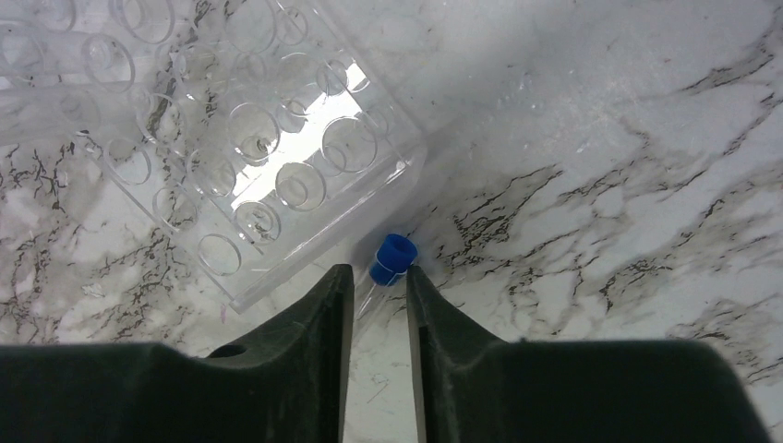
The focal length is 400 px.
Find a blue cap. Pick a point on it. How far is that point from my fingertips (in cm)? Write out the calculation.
Where the fingertips would meet: pixel (379, 275), depth ≈ 14.9 cm
Blue cap: pixel (395, 256), depth ≈ 14.3 cm
Ahead = object depth − fingertip depth = 14.3 − 14.9 = -0.6 cm
Right of the fingertips ≈ 0.6 cm
Down from the fingertips ≈ -0.7 cm
Distance = √(ahead² + right² + down²) = √((-0.6)² + 0.6² + (-0.7)²) = 1.1 cm
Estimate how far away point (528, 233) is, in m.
0.14
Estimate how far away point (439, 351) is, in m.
0.07
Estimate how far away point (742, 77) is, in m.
0.11
